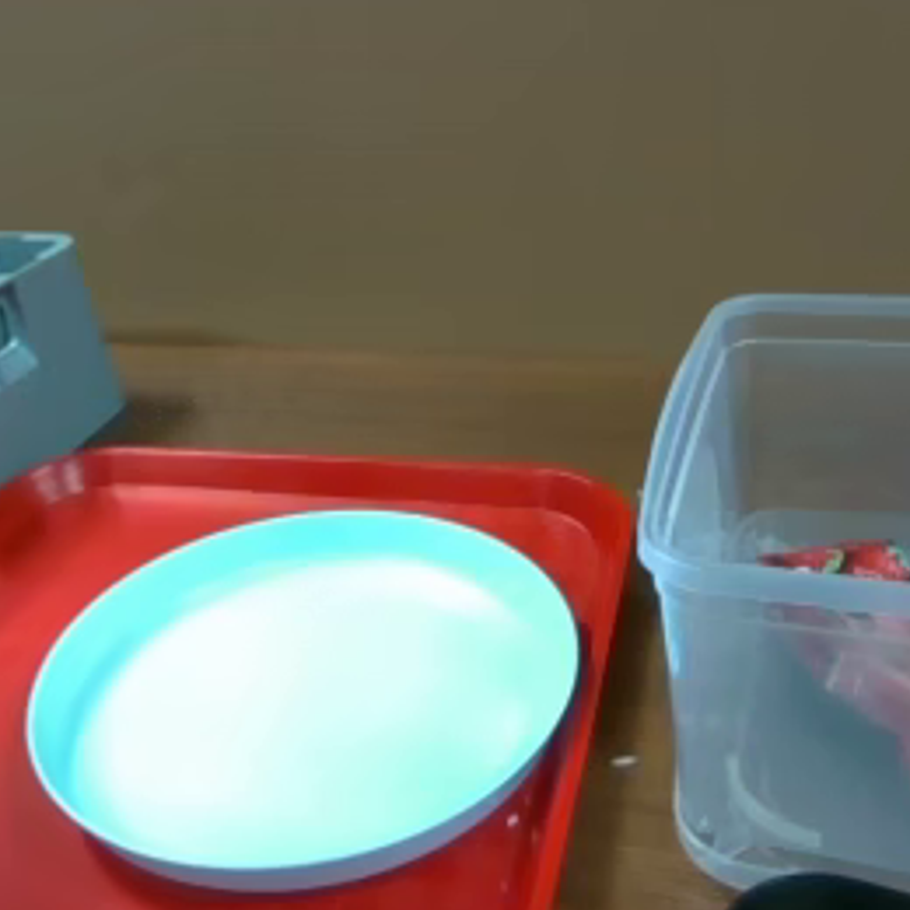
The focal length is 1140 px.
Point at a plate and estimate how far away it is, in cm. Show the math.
Position in the image: (299, 694)
Opposite edges: (37, 768), (574, 634)
Size in pixels = sqrt((574 - 37)**2 + (768 - 634)**2) = 553 px
True size ~ 17.9 cm
Depth = focal length * true size / size in pixels = 1140 * 17.9 / 553 = 36.9 cm
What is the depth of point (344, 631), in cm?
42.5
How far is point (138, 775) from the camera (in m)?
0.365
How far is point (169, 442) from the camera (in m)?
0.598
